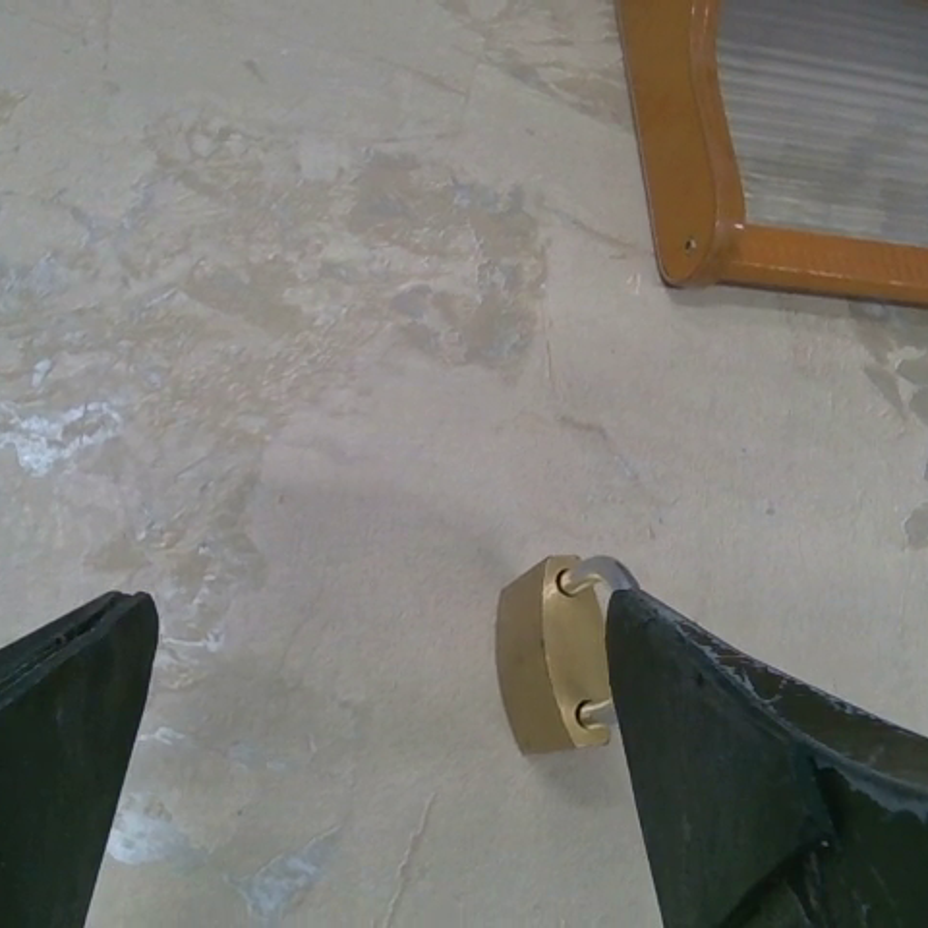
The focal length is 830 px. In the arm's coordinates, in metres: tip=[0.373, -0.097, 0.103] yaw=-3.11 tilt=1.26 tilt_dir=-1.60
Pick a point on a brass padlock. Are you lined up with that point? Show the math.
Brass padlock: at (548, 637)
Going straight down, the gripper lands at: (324, 695)
Offset right in the image ≈ 0.050 m
Offset up in the image ≈ 0.010 m
Image right, in the arm's axes = (cos(yaw), sin(yaw)) = (cos(-3.11), sin(-3.11)) = (-1.000, -0.032)
Image up, in the arm's axes = (-sin(yaw), cos(yaw)) = (0.032, -1.000)
Move = offset right × image right + offset up × image up = 0.050 × (-1.000, -0.032) + 0.010 × (0.032, -1.000) = (-0.050, -0.012) m
Goal = tip + move = (0.373, -0.097) + (-0.050, -0.012) = (0.323, -0.109) m
Length of the move = √((-0.050)² + (-0.012)²) = 0.051 m
Lined up (within 0.02 m)? 0.051 ≥ 0.02, so no
